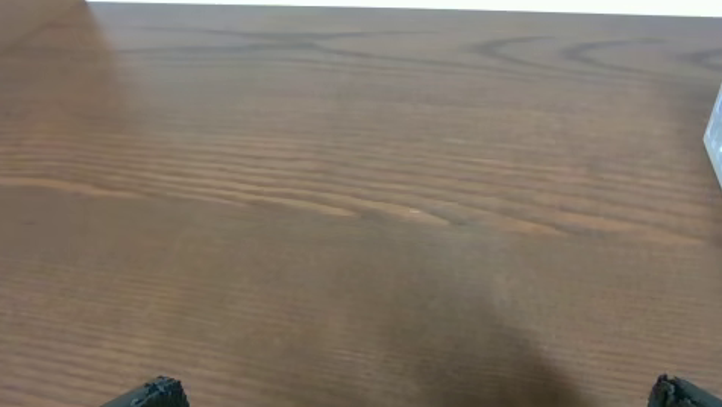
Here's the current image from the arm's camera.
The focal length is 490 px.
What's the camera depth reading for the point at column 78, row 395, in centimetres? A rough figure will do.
26

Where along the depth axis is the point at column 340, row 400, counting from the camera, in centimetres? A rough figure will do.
24

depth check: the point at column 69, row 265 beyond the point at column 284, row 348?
Yes

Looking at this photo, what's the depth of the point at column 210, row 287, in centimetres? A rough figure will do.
30

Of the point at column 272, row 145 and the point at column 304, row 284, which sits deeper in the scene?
point at column 272, row 145

